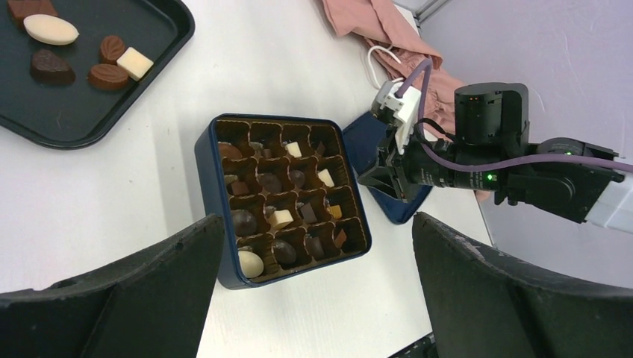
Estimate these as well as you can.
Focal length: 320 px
The camera defines the axes x forward, y left, z up. What's the position of the brown gridded liner relative to it in cm? Answer: (39.2, 8.2, 5.5)
